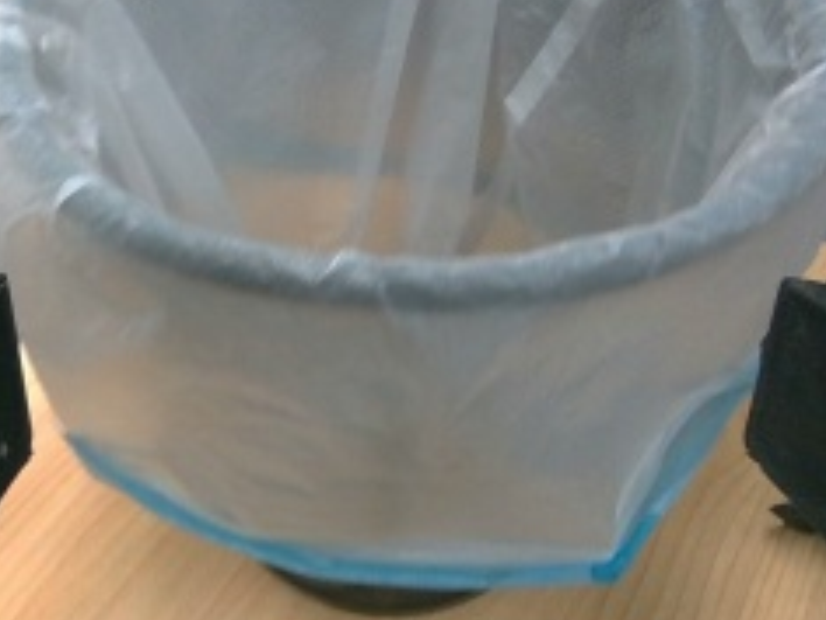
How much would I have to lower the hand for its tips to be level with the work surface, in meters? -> roughly 0.28 metres
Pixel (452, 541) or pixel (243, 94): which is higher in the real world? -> pixel (243, 94)
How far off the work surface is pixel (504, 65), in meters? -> roughly 0.21 metres
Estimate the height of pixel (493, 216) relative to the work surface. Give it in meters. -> roughly 0.13 metres
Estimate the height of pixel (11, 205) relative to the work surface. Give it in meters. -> roughly 0.27 metres
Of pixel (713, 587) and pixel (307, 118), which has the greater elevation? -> pixel (307, 118)
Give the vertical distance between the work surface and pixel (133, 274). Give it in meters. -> roughly 0.26 metres
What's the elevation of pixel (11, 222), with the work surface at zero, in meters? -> roughly 0.26 metres
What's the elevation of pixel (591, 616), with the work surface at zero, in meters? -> roughly 0.00 metres
